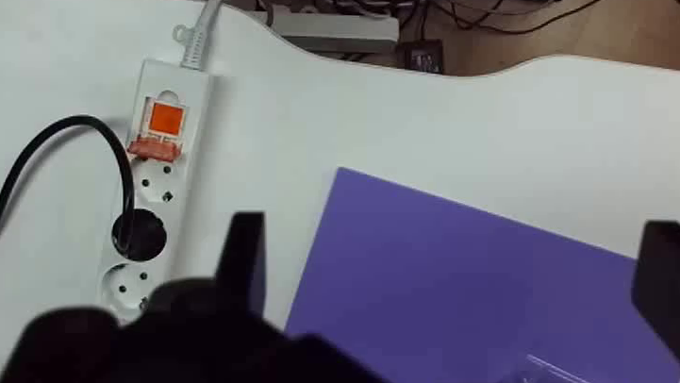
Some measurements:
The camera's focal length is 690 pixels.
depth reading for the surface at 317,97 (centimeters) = 53.1
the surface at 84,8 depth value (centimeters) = 50.8
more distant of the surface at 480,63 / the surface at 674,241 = surface at 480,63
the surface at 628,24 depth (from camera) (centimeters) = 140.2
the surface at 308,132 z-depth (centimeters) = 53.6
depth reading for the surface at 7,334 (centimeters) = 54.8
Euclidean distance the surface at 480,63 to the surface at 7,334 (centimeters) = 107.0
